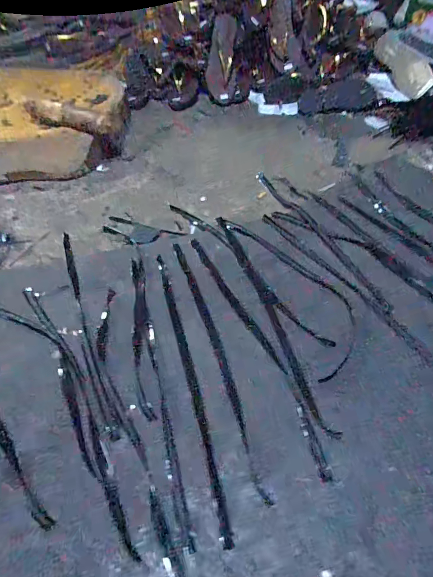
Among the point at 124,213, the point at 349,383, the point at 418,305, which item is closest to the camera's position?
the point at 349,383

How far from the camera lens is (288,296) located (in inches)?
26.33

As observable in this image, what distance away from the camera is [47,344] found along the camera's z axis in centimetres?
61.0

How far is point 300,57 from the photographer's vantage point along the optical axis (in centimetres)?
115.9

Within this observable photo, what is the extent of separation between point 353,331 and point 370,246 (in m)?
0.205

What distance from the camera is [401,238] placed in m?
0.709

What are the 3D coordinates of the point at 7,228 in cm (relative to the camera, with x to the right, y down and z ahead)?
(-47.6, -13.6, 85.3)

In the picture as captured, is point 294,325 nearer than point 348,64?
Yes

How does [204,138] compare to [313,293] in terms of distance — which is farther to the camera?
[204,138]

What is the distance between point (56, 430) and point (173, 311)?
9.97 inches

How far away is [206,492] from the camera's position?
482 millimetres

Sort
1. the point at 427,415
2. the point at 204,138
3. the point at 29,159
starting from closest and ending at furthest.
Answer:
the point at 427,415 < the point at 29,159 < the point at 204,138

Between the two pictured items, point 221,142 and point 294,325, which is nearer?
point 294,325

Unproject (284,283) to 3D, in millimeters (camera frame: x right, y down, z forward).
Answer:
(124, -10, 689)

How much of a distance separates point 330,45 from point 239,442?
121.9cm

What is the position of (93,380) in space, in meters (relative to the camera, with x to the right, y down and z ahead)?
(-0.186, 0.139, 0.569)

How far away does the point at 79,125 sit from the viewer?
3.189 feet

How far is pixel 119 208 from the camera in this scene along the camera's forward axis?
876 millimetres

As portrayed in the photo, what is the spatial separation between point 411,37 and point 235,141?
32.23 inches

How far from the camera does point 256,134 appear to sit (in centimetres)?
108.8

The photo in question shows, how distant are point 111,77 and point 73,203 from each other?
0.498 metres

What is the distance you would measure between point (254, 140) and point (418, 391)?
2.662 feet

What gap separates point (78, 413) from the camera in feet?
1.759
